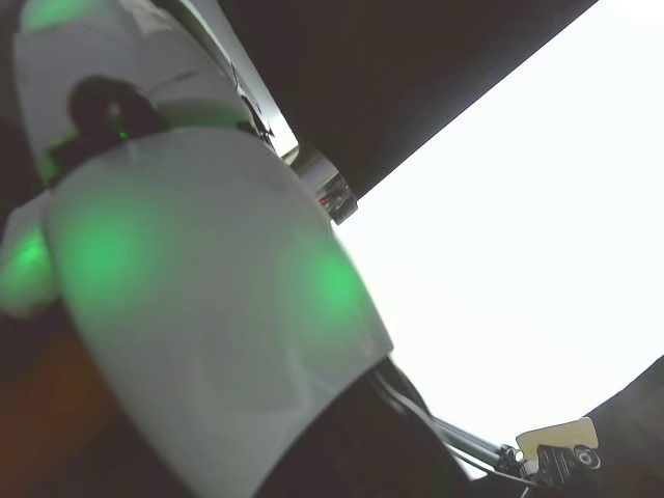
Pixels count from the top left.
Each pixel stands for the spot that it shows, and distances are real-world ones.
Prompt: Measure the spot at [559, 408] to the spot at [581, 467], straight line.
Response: 30.0 cm

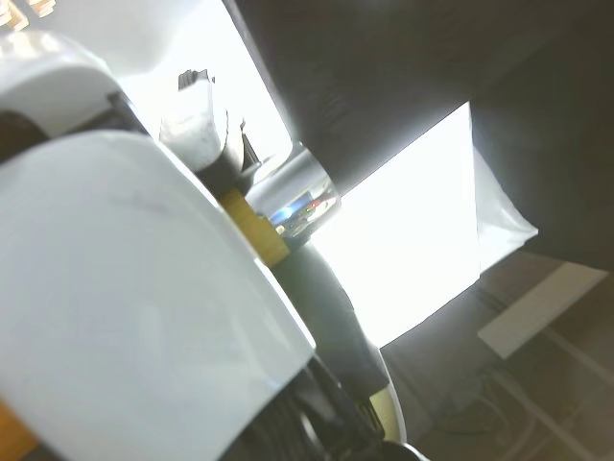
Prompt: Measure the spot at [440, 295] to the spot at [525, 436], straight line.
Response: 160.8 cm

